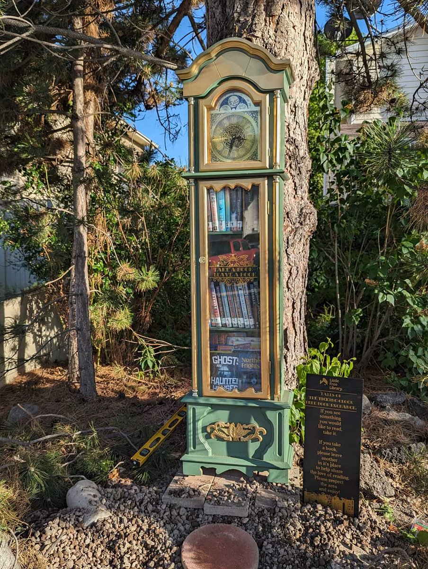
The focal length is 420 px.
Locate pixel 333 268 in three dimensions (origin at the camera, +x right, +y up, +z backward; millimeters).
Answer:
(1402, 186, -4961)

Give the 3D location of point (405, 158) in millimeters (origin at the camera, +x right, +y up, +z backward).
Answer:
(1669, 1095, -3686)

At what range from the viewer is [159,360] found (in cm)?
506

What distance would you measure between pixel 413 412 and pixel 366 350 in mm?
873

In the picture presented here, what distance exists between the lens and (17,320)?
16.7ft

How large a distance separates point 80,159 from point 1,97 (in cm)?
95

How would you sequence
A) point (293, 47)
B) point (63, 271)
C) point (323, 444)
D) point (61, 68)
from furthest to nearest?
point (63, 271) → point (61, 68) → point (293, 47) → point (323, 444)

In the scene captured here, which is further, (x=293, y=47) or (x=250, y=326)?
(x=293, y=47)

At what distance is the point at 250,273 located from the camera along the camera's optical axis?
276cm

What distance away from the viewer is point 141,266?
5293 mm

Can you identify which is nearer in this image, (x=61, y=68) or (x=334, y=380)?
(x=334, y=380)

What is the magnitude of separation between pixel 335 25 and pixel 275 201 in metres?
3.14

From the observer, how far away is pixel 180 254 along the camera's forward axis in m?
5.45

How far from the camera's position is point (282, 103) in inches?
105

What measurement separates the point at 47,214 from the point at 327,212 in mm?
3034

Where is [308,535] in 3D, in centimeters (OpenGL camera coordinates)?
(52, -138, -233)

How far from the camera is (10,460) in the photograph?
291 cm

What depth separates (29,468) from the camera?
2.74 m

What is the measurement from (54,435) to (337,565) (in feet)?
6.91

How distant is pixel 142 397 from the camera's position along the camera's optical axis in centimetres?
456

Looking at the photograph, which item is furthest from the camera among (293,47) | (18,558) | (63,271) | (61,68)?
(63,271)

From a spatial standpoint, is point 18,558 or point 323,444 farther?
point 323,444

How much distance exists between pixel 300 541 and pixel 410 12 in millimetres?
3786
